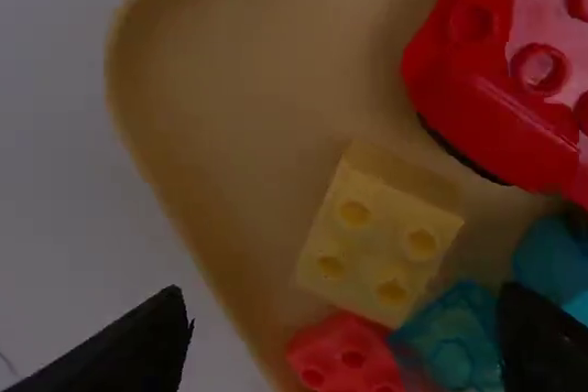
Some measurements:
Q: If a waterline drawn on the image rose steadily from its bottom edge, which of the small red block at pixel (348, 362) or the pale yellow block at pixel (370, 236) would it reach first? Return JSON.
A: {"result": "the small red block"}
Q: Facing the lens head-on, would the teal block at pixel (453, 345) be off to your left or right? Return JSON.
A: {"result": "left"}
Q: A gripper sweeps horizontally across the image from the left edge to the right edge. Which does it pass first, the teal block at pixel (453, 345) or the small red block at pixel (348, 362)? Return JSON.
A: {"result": "the small red block"}
